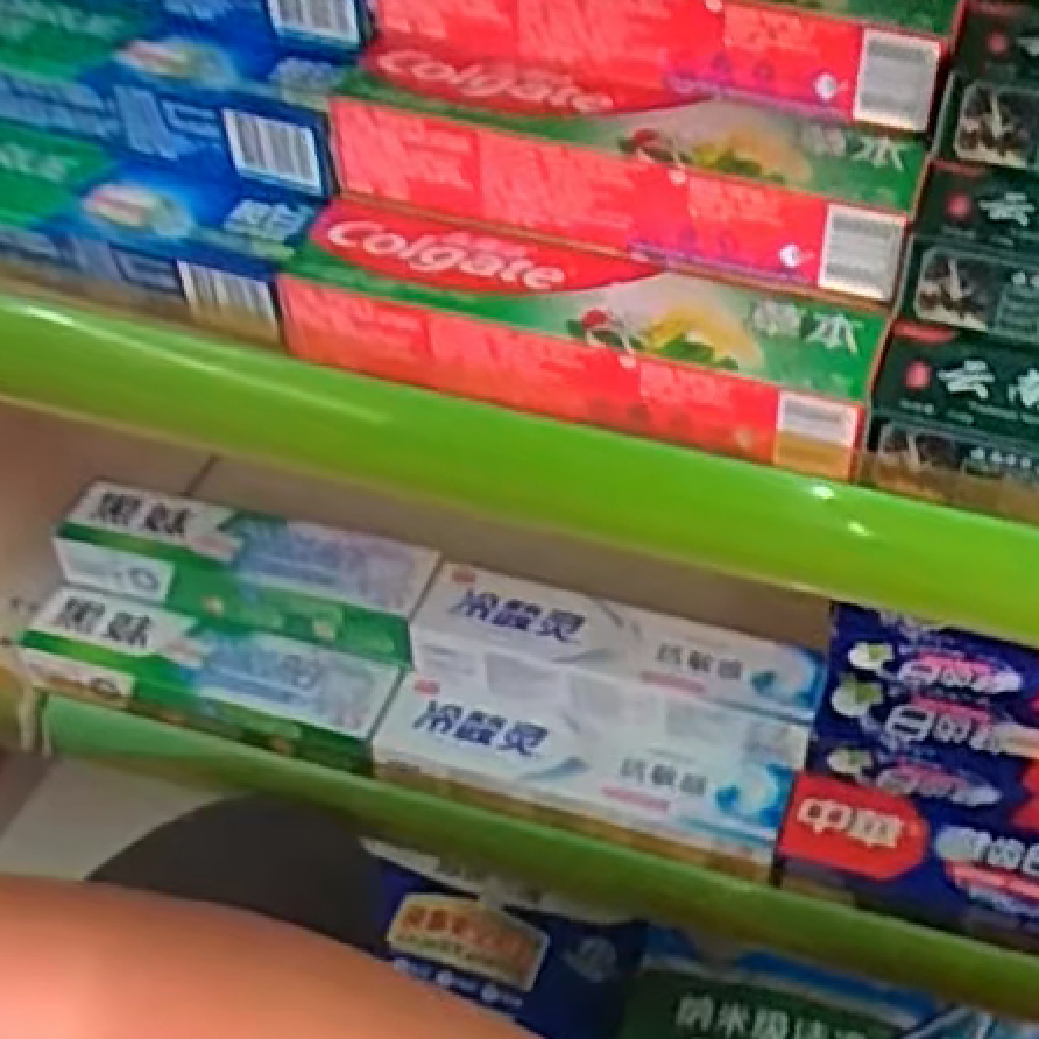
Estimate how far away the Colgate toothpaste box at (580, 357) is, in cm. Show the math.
Edges: (280, 273), (866, 396)
True size ≈ 21.1 cm
Apparent size = √((866 − 280)² + (396 − 273)²) = 599 px
Focal length ≈ 1520 px
Depth = focal length × true size / apparent size = 1520 × 21.1 / 599 = 53.5 cm
